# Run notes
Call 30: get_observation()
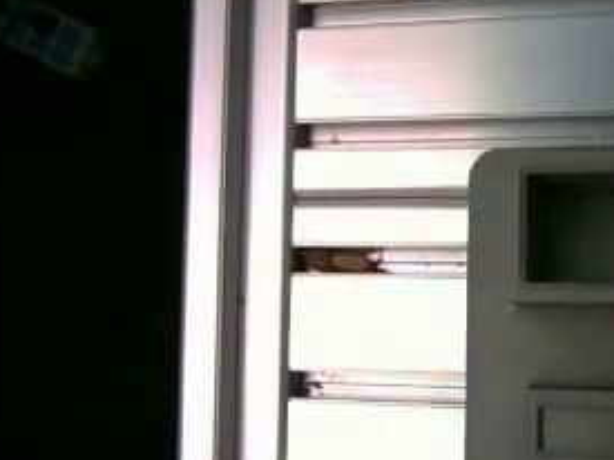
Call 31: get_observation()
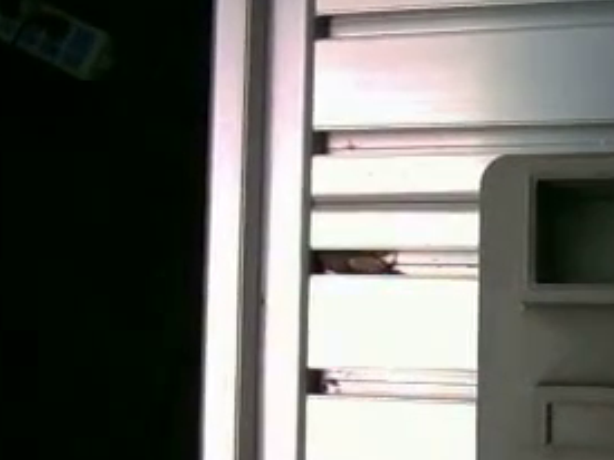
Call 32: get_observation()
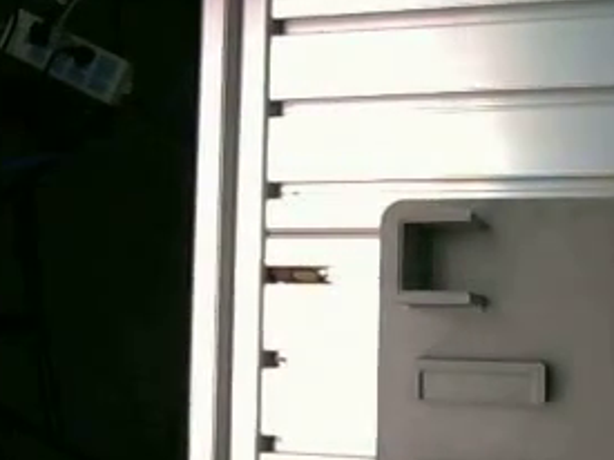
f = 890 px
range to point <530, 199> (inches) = 14.4
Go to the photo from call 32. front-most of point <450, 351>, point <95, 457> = point <450, 351>
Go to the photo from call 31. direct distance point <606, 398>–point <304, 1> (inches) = 6.3
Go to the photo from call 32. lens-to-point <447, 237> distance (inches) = 14.7
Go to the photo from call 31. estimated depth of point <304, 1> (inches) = 11.8
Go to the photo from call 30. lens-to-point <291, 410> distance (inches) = 11.0
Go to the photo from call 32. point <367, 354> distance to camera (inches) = 15.1
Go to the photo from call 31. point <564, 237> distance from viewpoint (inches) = 10.3
